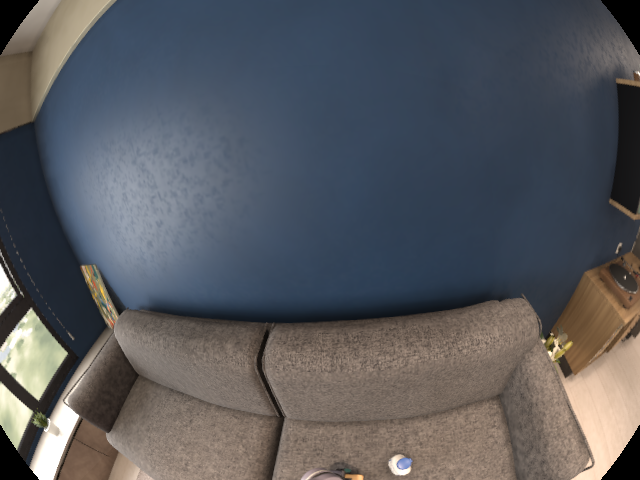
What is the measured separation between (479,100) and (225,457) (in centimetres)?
154.6

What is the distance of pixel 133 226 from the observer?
0.776m

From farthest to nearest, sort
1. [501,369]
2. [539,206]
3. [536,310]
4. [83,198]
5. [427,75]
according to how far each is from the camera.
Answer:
[536,310]
[83,198]
[539,206]
[501,369]
[427,75]

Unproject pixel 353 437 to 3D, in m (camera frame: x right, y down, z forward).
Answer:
(0.127, 0.751, 0.604)

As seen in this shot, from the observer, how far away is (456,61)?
388 mm

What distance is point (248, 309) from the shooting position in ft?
3.059

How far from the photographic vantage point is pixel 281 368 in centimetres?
62.0

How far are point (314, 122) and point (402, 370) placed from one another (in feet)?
2.458

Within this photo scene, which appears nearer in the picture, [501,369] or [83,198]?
[501,369]

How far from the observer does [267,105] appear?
20.43 inches

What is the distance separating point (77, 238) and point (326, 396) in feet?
6.085

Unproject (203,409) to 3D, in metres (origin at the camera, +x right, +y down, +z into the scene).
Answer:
(-0.555, 0.808, 0.740)

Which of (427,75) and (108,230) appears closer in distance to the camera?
(427,75)

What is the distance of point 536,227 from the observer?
58.9 centimetres

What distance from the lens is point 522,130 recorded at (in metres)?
0.439

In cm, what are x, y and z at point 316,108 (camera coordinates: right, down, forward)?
(-0.9, -34.6, 51.6)

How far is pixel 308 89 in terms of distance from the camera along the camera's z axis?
49.0cm

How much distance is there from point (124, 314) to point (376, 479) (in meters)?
1.440

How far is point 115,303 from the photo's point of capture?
1194 millimetres

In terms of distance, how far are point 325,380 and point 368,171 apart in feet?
2.090

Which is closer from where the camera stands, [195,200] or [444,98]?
[444,98]

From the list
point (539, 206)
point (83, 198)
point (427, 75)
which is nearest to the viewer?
point (427, 75)

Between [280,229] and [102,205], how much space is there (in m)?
0.993
